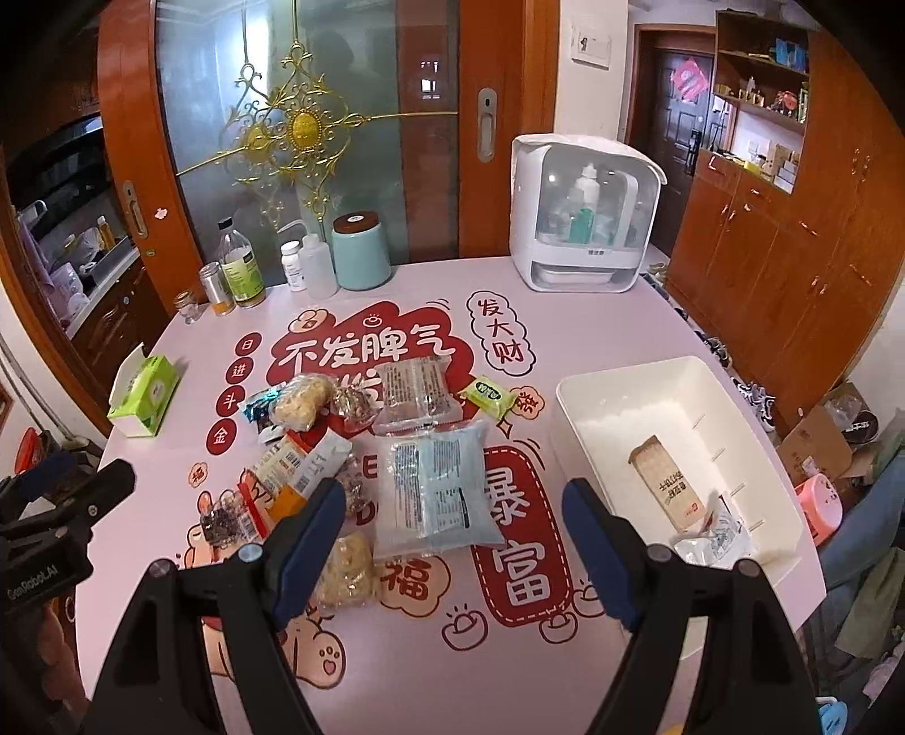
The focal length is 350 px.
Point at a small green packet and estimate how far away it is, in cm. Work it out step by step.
Pixel: (490, 394)
Endpoints: (470, 382), (509, 412)
Span in pixels = √((509 − 470)² + (412 − 382)²) = 49 px
Physical span ≈ 6.3 cm
Depth = focal length × physical span ÷ span in pixels = 350 × 6.3 ÷ 49 = 45.0 cm
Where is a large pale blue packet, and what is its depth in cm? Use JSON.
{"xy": [436, 492], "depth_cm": 32.9}
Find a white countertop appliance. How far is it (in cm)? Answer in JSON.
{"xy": [583, 210], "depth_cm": 51.4}
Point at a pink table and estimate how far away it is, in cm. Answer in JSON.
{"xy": [430, 668], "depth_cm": 23.9}
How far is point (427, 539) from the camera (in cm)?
30.5
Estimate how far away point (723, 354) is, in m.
1.450
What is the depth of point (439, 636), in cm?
26.1
